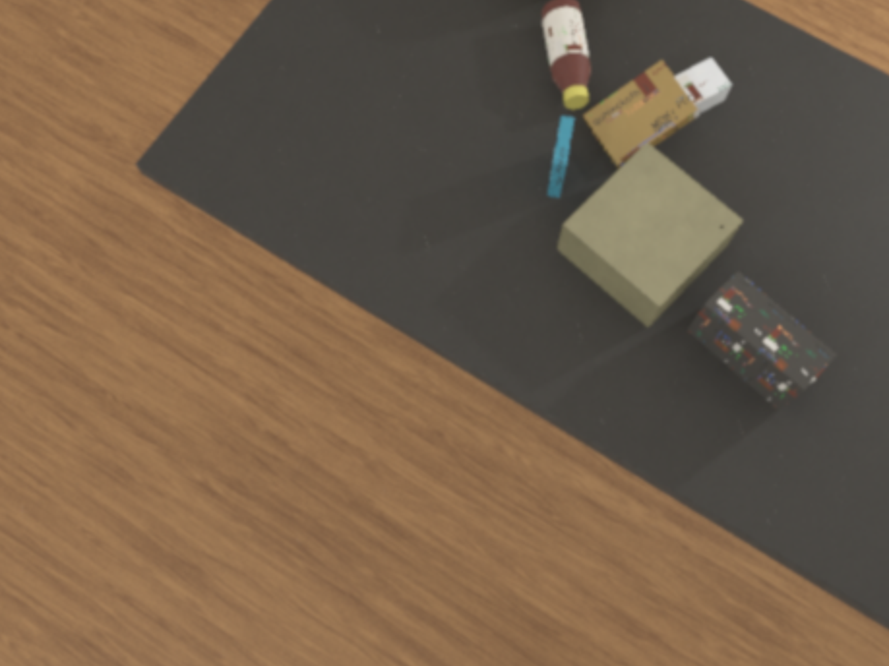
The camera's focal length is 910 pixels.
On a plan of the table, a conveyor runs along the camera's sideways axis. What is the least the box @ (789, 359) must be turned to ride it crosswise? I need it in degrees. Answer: 42°
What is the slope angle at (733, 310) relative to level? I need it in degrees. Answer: 1°
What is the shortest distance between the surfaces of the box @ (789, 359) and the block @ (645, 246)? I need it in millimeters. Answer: 36 mm
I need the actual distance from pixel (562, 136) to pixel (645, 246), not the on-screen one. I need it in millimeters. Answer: 164 mm
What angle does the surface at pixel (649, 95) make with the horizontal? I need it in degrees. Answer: 18°
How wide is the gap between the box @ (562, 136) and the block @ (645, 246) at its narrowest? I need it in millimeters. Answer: 45 mm
